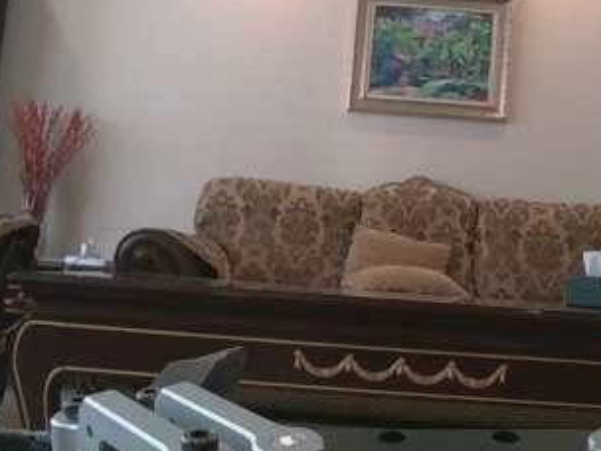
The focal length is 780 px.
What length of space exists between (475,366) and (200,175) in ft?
8.150

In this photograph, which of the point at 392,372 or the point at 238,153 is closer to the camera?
the point at 392,372

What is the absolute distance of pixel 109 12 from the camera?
400.2cm

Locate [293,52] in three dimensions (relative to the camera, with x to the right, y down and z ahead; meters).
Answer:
(-0.031, -0.870, 3.879)

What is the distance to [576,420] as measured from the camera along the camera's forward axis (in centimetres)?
154.2

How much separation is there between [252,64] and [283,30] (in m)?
0.234

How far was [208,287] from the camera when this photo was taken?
1.664 metres

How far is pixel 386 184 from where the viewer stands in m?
3.623

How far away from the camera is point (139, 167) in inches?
154.46

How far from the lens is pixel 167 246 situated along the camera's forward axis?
294.7cm

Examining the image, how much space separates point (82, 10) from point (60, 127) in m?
0.620

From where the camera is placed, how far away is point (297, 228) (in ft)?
11.457

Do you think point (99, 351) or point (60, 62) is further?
point (60, 62)

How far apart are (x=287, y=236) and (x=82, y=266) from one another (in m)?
0.901

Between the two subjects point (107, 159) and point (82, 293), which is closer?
point (82, 293)

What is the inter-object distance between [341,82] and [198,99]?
0.715 m

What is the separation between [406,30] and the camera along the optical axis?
3.804 meters

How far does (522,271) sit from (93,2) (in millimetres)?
2518

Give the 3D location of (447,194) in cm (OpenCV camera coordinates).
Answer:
(67.9, -14.1, 351.0)

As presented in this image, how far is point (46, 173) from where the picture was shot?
3824 millimetres

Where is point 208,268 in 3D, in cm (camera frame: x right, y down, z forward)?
(-32.7, 15.2, 288.3)
